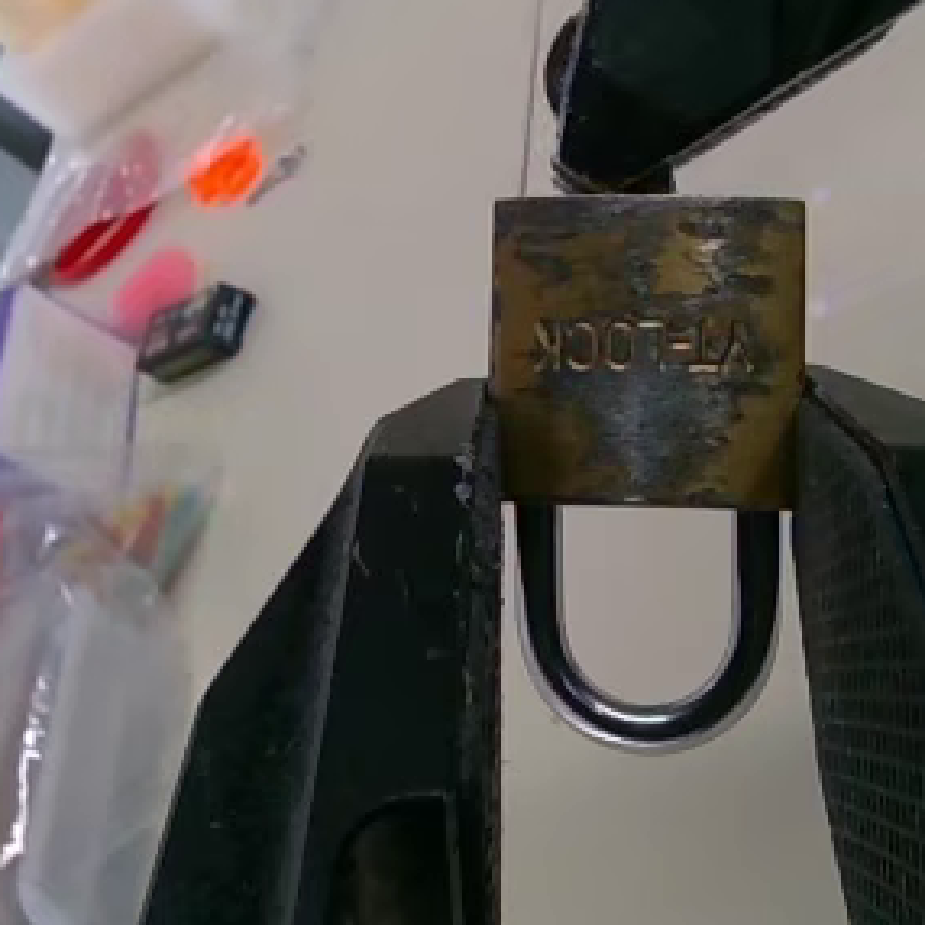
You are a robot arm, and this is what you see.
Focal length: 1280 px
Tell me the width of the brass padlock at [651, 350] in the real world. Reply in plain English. To grasp the brass padlock at [651, 350], the gripper must open about 2.5 cm.
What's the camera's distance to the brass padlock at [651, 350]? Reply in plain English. The camera is separated from the brass padlock at [651, 350] by 10.2 cm.
